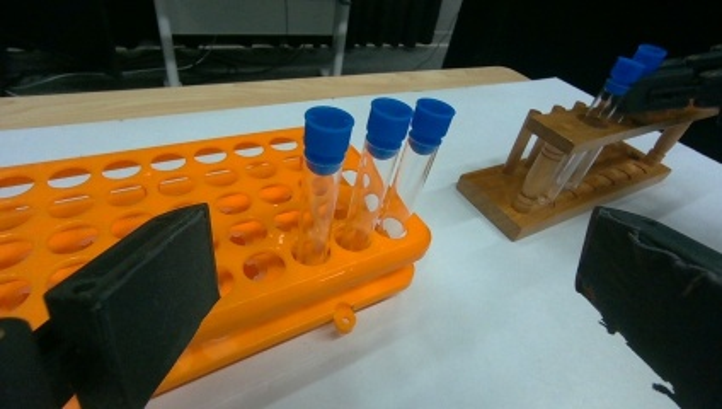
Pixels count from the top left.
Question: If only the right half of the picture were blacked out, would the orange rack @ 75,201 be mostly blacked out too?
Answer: no

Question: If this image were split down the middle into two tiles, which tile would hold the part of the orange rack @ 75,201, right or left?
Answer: left

